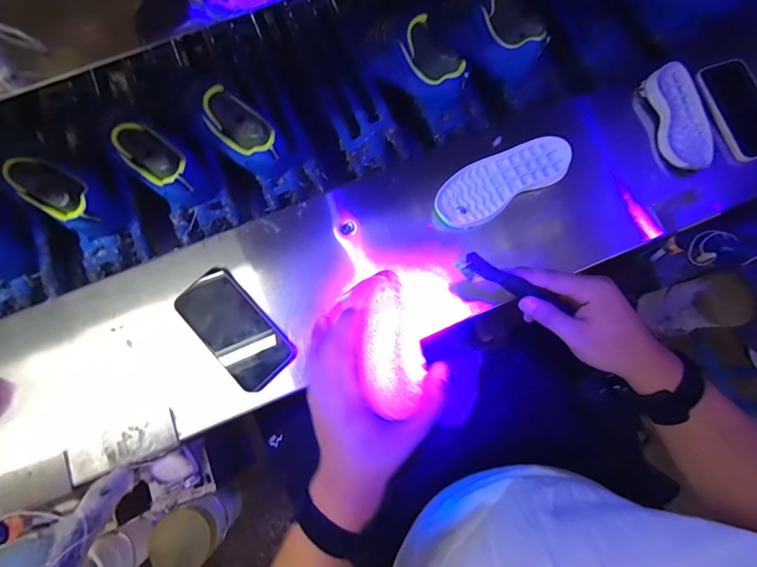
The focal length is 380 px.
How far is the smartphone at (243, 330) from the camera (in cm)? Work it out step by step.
Opposite edges: (194, 282), (275, 377)
True size across the view ≈ 16.1 cm
Size in pixels = sqrt((275 - 194)^2 + (377 - 282)^2) = 125 px
Distance = focal length * true size / size in pixels = 380 * 16.1 / 125 = 48.9 cm
